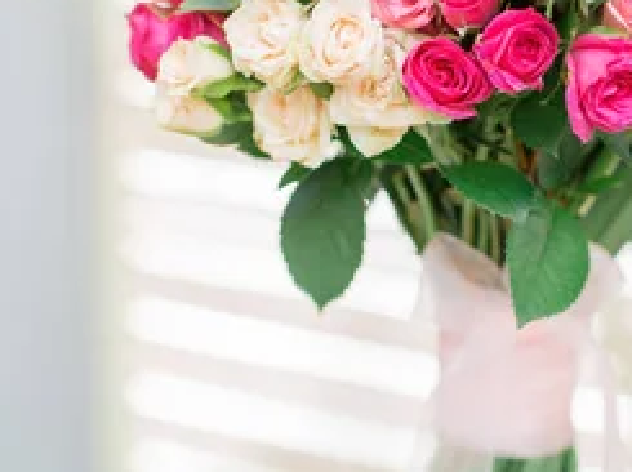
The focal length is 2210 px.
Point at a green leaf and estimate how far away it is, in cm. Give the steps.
Position in the image: (326, 230)
Edge pixels: (316, 305), (336, 158)
Size in pixels = √((336 - 316)² + (305 - 158)²) = 148 px
Physical size ≈ 4.6 cm
Distance from the camera = focal length · physical size / size in pixels = 2210 · 4.6 / 148 = 68.7 cm
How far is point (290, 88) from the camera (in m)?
0.65
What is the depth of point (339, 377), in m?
1.06
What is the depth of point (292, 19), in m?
0.64
